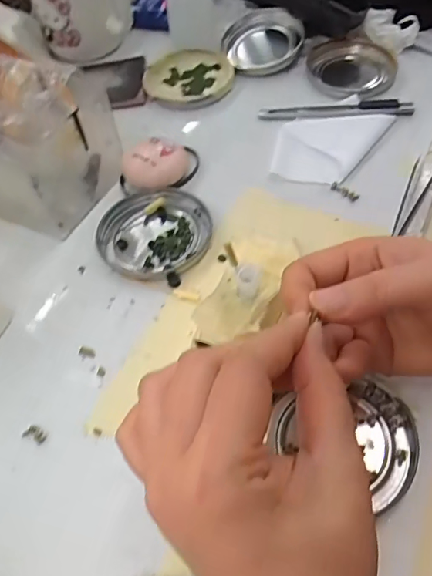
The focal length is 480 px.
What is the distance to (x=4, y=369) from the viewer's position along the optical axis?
0.296 m

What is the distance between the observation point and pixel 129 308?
310 mm

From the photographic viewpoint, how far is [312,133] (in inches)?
15.04

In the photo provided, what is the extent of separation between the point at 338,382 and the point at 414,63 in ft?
1.213

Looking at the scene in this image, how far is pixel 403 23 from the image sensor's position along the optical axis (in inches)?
17.22

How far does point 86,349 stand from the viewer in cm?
29.6

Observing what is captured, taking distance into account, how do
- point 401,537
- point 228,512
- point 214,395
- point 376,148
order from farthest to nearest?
point 376,148
point 401,537
point 214,395
point 228,512

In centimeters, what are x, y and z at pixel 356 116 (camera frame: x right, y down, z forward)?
(11.4, -14.0, 38.5)

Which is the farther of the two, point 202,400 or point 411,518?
point 411,518

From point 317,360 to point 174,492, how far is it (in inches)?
2.80

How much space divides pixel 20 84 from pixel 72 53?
0.146 m

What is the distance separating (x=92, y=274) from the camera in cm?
32.7

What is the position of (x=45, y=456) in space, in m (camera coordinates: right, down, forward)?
(-0.092, 0.091, 0.260)

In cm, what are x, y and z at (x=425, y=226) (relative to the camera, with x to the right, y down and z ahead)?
(14.4, -4.2, 32.0)

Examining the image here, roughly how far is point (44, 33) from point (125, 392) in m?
0.379

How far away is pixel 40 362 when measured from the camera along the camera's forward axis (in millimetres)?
294

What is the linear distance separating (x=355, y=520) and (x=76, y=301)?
0.227 meters

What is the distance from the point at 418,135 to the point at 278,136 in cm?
11.1

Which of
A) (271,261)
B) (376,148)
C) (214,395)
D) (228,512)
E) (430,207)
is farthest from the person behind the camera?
(376,148)

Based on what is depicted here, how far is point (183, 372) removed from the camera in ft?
0.558

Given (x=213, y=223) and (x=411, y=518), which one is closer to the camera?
(x=411, y=518)

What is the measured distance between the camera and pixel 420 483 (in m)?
0.230

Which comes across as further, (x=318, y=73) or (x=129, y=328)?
(x=318, y=73)
